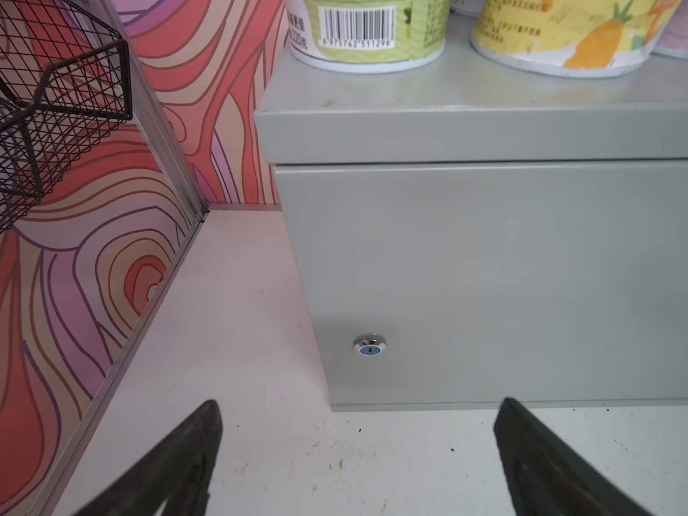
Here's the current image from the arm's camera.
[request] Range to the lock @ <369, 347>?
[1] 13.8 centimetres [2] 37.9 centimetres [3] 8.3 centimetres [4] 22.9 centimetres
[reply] [4]
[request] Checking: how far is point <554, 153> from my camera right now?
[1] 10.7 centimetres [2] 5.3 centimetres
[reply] [1]
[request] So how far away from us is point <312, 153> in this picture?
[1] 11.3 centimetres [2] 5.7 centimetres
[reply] [1]
